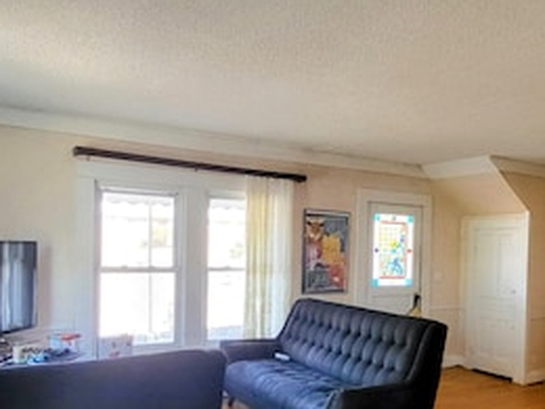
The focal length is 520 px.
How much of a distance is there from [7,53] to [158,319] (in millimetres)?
2399

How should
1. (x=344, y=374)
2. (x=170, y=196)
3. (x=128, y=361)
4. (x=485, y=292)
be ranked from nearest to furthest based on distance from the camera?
(x=128, y=361) < (x=344, y=374) < (x=170, y=196) < (x=485, y=292)

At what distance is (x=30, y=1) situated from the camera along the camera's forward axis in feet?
7.46

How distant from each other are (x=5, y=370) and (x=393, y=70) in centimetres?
228

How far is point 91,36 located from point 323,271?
324cm

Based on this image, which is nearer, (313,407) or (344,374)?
(313,407)

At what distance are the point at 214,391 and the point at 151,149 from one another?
8.94 ft

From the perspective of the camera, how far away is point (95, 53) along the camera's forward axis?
2.83 m

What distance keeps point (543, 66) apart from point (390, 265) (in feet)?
10.7

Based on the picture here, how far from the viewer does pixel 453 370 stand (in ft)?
18.3

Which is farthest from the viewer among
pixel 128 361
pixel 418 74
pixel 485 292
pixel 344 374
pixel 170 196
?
pixel 485 292

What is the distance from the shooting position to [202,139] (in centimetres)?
463

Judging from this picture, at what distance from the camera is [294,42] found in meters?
2.55

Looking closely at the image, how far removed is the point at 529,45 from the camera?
2388 millimetres

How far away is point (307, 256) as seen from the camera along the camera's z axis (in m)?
5.08

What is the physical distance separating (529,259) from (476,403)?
1.73 m

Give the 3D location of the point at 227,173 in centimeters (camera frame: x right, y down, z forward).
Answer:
(-37, -24, 472)

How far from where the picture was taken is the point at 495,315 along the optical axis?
5.48 meters

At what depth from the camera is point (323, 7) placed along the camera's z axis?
2.17 meters

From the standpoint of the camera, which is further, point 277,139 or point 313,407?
point 277,139

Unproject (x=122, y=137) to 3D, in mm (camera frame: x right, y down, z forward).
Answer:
(-1174, -494, 4382)

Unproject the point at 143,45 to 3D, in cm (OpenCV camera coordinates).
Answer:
(-60, -74, 267)

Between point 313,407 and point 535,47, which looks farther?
point 313,407
